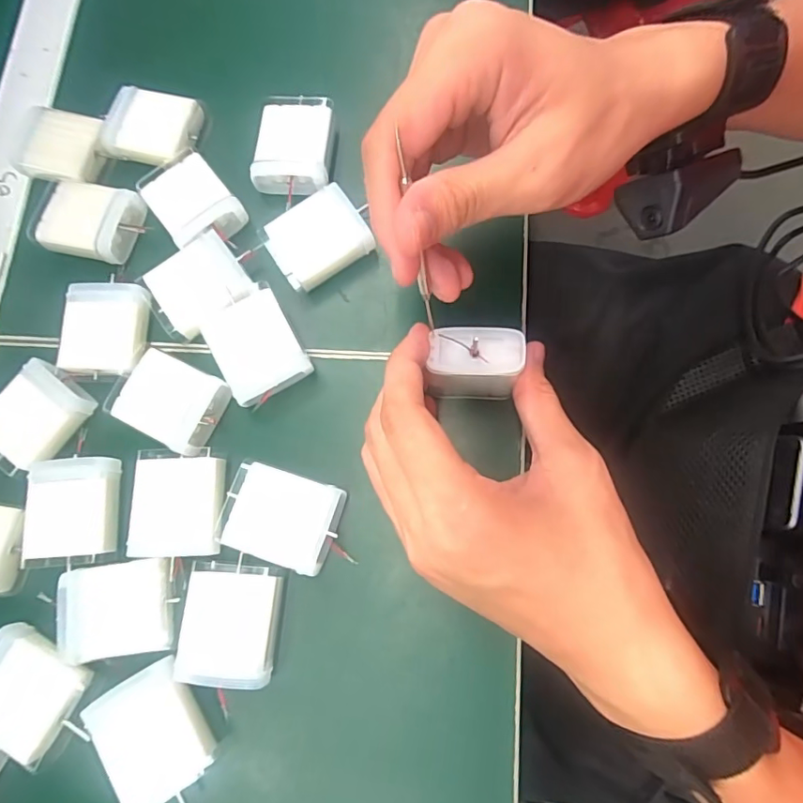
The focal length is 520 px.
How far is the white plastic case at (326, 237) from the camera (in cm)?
28.5
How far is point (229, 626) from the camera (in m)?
0.23
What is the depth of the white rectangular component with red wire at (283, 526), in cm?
25.1
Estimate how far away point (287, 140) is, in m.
0.29
